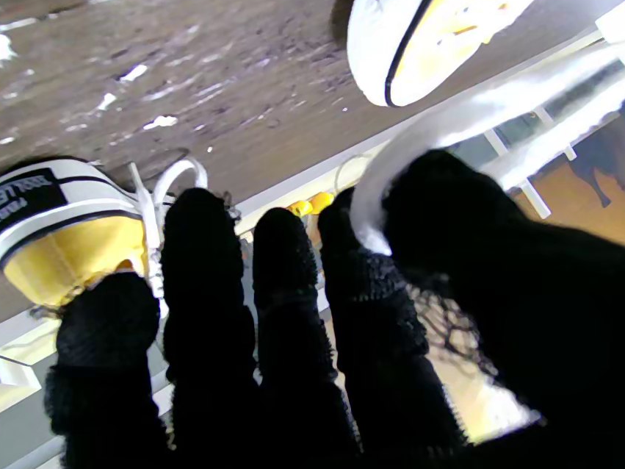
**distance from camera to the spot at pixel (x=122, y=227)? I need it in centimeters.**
19 centimeters

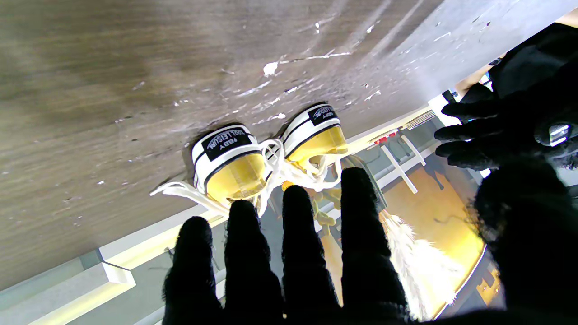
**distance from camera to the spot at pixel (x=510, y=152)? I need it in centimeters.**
25 centimeters

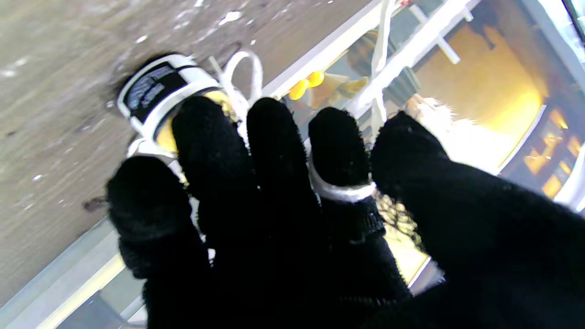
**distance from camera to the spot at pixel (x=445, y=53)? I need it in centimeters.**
60 centimeters

